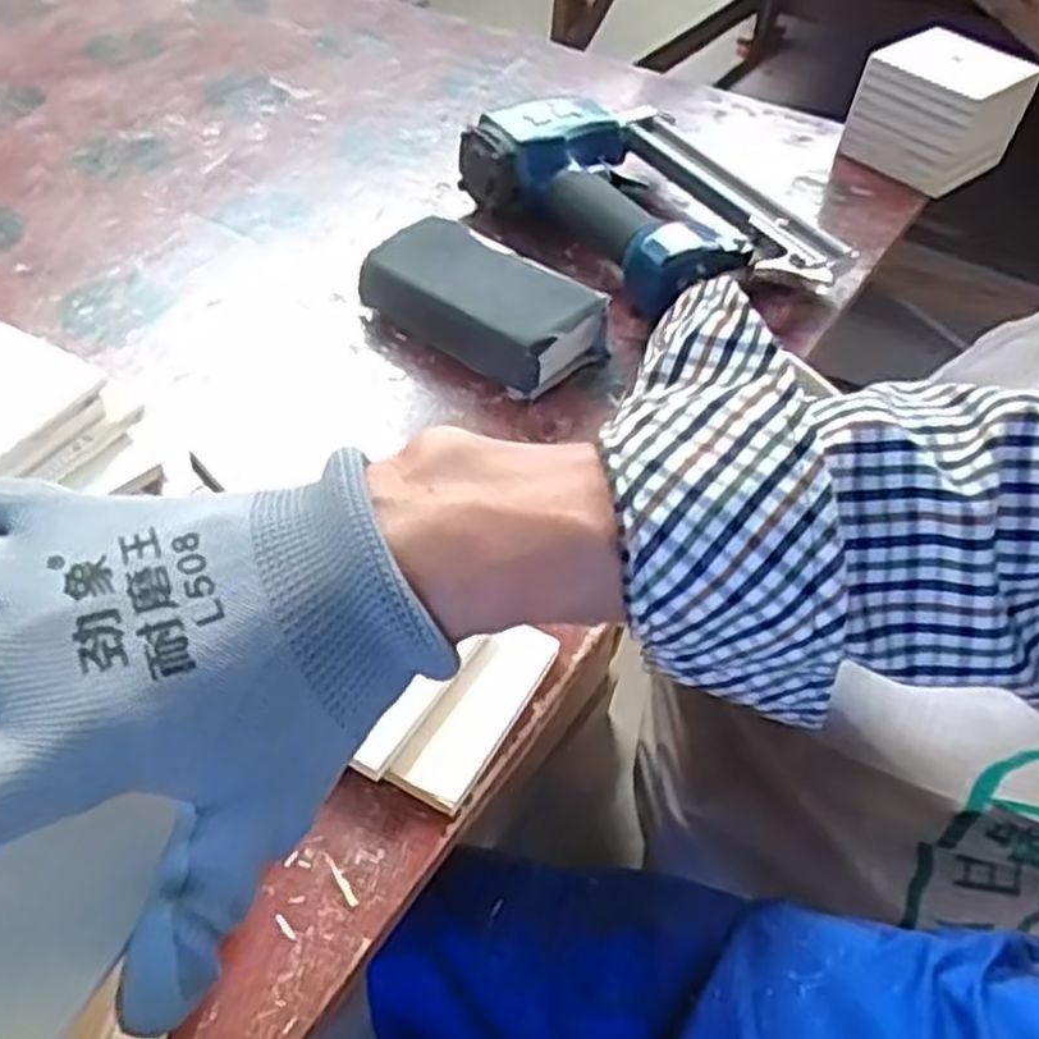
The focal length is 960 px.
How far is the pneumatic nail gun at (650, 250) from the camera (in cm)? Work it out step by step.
Endpoints: (534, 99), (828, 298)
Real size ≈ 23.5 cm
Size in pixels = √((828 - 534)² + (298 - 99)²) = 355 px
Depth = focal length × real size / size in pixels = 960 × 23.5 / 355 = 63.5 cm
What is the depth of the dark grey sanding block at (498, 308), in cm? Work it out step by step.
Endpoints: (372, 248), (597, 360)
Real size ≈ 15.0 cm
Size in pixels = √((597 - 372)² + (360 - 248)²) = 251 px
Depth = focal length × real size / size in pixels = 960 × 15.0 / 251 = 57.4 cm
